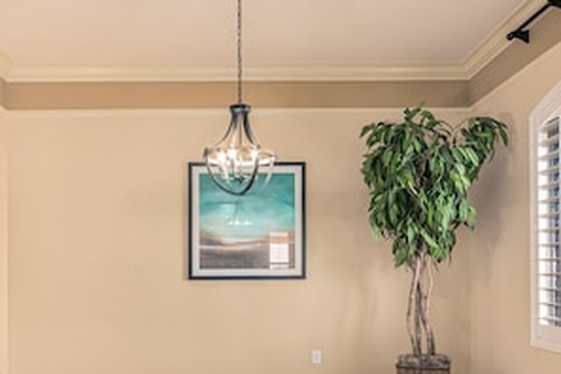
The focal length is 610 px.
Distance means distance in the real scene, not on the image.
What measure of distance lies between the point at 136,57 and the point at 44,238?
5.76 ft

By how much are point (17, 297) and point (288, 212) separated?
2.50 m

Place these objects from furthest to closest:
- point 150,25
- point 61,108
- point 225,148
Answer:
point 61,108, point 150,25, point 225,148

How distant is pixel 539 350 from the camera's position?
4255 millimetres

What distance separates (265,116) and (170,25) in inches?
51.4

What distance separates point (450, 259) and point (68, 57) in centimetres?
370

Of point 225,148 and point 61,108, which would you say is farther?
point 61,108

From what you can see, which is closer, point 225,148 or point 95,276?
point 225,148

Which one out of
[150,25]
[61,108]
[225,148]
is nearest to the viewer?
[225,148]

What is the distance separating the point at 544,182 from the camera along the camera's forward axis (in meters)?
4.36

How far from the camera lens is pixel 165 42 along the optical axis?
4.90 m

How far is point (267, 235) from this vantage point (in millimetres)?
5388

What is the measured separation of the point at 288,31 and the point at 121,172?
1885mm

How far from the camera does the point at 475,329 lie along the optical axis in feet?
17.4

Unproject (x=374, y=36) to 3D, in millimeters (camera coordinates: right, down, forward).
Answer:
(713, -1134, 4972)

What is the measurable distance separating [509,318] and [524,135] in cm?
137

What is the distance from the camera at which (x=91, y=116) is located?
5.44m

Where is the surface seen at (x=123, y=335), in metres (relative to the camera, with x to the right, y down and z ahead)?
(-1.39, 1.31, 5.19)

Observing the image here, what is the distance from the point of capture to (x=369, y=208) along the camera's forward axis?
5179 millimetres

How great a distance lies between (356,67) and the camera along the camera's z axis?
5.58 metres

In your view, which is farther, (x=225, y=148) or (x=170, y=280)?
(x=170, y=280)

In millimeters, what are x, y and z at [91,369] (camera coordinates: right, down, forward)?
(-1666, 1600, 5123)

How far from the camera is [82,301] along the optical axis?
520cm
